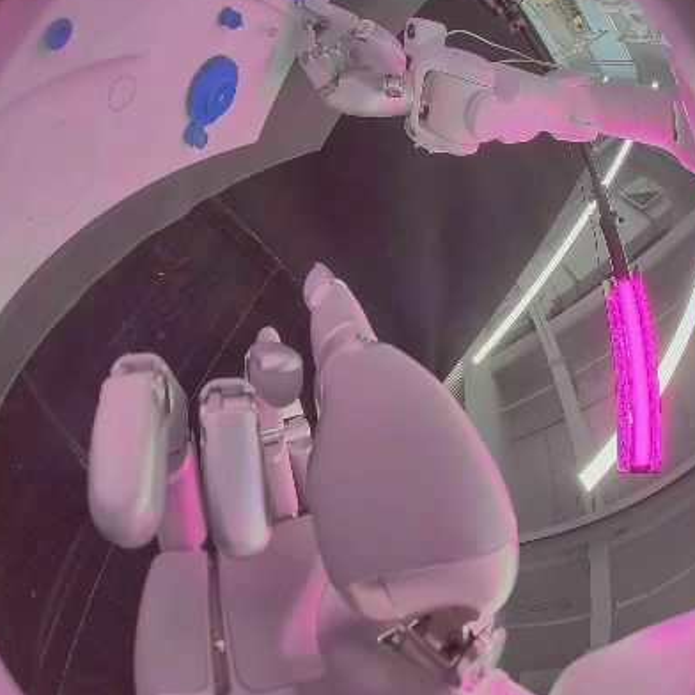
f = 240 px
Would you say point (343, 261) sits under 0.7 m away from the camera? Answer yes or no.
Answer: No
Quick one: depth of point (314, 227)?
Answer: 84.8 cm
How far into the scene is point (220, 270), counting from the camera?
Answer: 72.9 cm
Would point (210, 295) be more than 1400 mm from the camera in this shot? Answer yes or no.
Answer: No
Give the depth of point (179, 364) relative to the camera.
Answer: 57.2 cm
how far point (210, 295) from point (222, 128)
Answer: 55.5 cm
